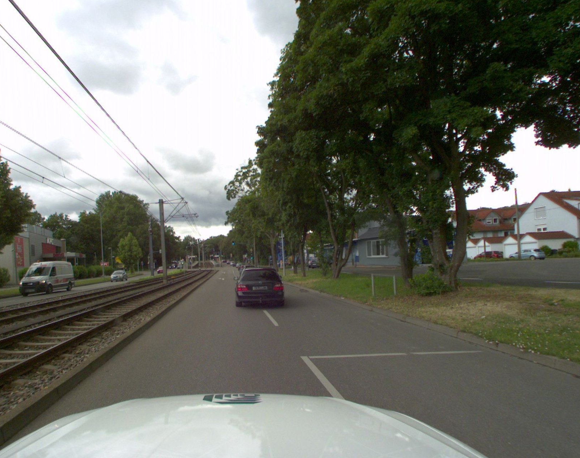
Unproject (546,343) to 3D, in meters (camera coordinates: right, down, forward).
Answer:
(3.88, 1.79, 6.09)

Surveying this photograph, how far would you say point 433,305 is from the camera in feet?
33.6

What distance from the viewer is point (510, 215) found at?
78.8m

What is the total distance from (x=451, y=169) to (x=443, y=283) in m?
3.38

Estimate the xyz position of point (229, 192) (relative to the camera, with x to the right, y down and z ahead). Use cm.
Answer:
(-823, -474, 4578)

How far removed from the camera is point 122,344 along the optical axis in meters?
5.90

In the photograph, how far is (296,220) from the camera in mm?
24281

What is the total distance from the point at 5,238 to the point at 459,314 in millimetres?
26469

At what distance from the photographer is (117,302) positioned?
1286 cm

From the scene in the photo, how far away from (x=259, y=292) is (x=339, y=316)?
278 centimetres

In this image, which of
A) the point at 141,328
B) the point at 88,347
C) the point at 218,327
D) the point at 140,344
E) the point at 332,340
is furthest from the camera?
the point at 218,327

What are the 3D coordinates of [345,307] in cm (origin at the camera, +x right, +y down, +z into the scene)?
(177, 264, 1206)

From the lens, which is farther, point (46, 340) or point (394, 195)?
point (394, 195)

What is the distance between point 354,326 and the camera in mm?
8570

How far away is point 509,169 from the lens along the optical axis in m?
13.5

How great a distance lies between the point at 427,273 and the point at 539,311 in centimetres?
395

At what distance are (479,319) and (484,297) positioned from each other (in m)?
2.37

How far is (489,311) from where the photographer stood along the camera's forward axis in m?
8.70

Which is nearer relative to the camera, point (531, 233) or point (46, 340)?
point (46, 340)

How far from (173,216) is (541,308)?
89.0 ft

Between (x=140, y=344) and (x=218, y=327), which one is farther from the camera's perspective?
(x=218, y=327)

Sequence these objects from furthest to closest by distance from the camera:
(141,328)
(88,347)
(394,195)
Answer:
(394,195) → (141,328) → (88,347)

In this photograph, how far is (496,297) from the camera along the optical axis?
10.0 metres
